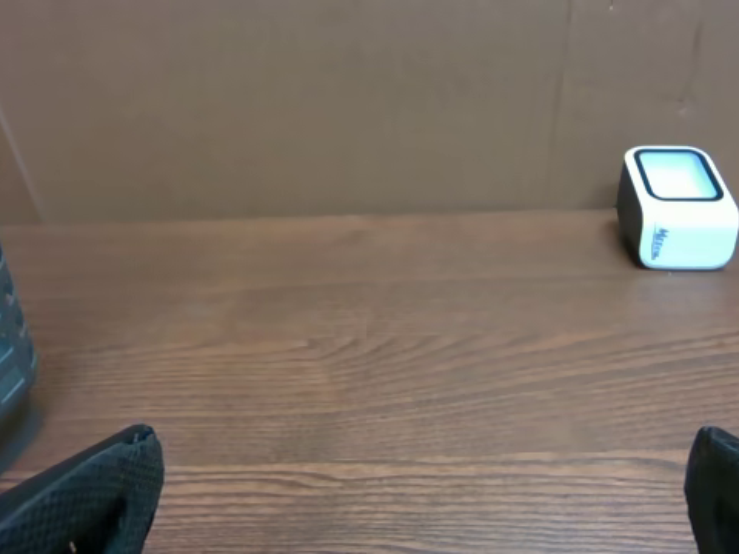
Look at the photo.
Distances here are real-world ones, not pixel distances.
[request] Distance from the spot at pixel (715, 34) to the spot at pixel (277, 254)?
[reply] Estimated: 53cm.
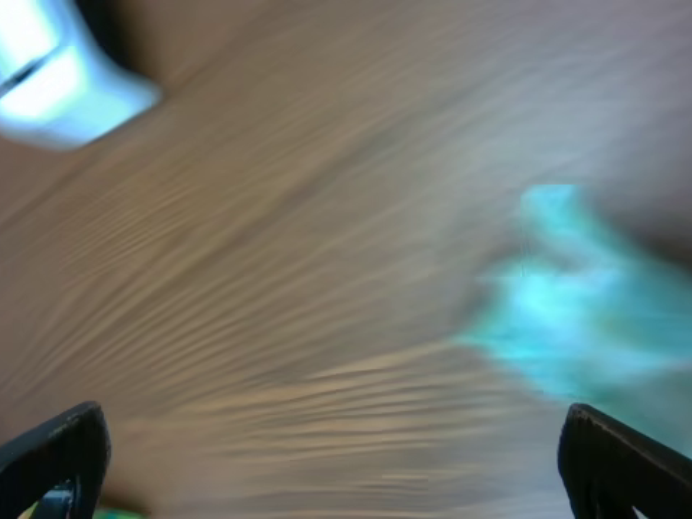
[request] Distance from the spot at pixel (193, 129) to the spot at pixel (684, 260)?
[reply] Estimated: 28cm.
